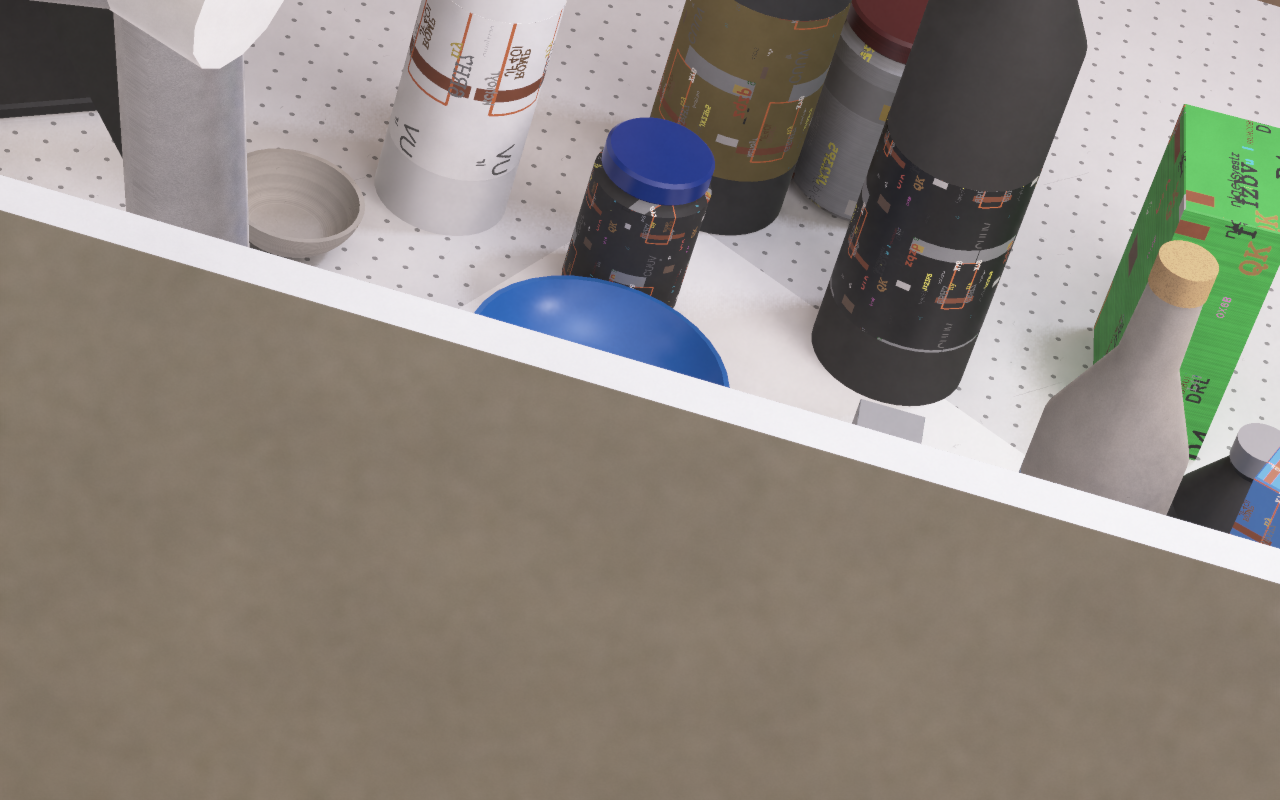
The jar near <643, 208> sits 2.5m from the camera.
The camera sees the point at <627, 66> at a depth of 2.8m.
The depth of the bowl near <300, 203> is 2.6m.
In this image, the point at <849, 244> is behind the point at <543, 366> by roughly 0.8m.
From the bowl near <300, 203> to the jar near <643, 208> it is 0.2m.
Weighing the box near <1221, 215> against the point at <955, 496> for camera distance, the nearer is the point at <955, 496>.
